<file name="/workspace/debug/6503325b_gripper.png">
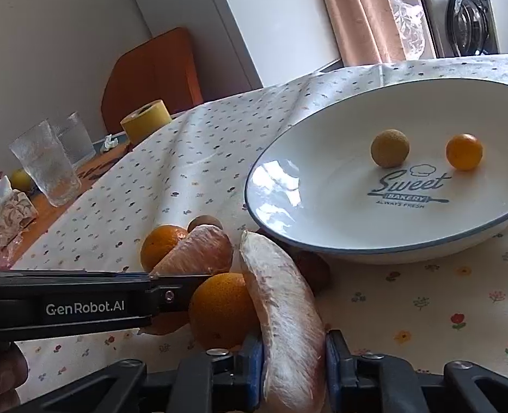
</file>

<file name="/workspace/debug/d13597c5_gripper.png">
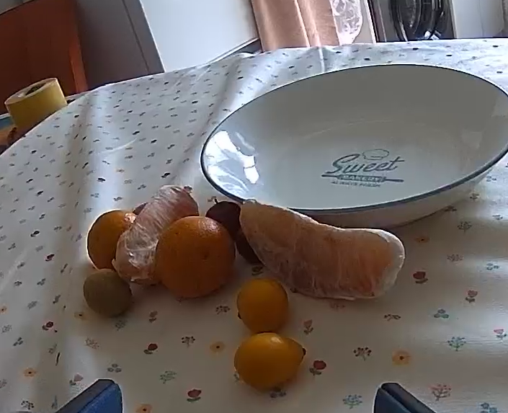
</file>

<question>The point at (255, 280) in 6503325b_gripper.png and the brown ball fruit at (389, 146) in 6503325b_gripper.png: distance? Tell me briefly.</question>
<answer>Best guess: 16.9 centimeters.</answer>
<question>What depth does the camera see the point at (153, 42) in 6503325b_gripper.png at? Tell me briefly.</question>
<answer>Estimated at 125.6 centimeters.</answer>
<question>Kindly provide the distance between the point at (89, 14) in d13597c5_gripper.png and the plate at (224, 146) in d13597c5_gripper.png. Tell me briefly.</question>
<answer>Best guess: 101.0 centimeters.</answer>
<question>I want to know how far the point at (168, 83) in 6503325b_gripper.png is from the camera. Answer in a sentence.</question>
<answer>The camera is 118.9 centimeters from the point at (168, 83) in 6503325b_gripper.png.</answer>
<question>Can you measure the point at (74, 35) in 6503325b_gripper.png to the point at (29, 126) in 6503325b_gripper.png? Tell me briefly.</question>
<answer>Straight line: 35.3 centimeters.</answer>
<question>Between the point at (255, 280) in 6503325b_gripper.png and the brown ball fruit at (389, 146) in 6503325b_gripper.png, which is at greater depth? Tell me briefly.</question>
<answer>Farther: the brown ball fruit at (389, 146) in 6503325b_gripper.png</answer>
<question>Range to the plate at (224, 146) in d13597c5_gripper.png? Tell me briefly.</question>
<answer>Looks like 36.6 centimeters.</answer>
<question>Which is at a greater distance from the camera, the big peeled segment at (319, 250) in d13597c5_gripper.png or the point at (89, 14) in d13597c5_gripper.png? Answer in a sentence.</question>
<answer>That's the point at (89, 14) in d13597c5_gripper.png.</answer>
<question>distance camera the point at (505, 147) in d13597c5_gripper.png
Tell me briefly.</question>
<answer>Roughly 26.2 centimeters.</answer>
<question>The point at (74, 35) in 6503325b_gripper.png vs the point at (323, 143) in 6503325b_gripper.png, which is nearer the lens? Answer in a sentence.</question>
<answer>The point at (323, 143) in 6503325b_gripper.png is closest.</answer>
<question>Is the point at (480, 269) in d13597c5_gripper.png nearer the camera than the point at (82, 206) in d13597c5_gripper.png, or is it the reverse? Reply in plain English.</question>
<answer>The point at (480, 269) in d13597c5_gripper.png, by the look of it.</answer>
